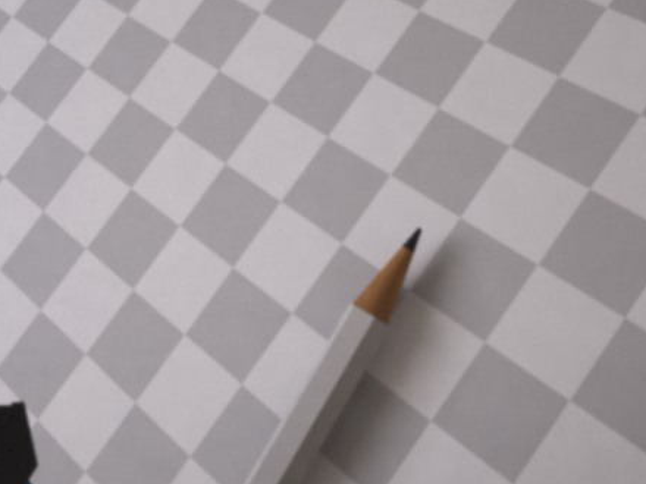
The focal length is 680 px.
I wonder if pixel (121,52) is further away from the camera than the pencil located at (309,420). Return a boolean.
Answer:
True
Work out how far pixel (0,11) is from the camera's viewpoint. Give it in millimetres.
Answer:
The depth is 196mm.
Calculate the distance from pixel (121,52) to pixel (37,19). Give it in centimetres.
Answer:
About 3.3cm.
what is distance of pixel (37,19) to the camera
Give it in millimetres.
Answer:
Pixel (37,19) sits about 190mm away.
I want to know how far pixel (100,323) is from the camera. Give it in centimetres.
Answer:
I'd estimate 15.6cm.
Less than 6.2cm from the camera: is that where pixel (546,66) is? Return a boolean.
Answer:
False
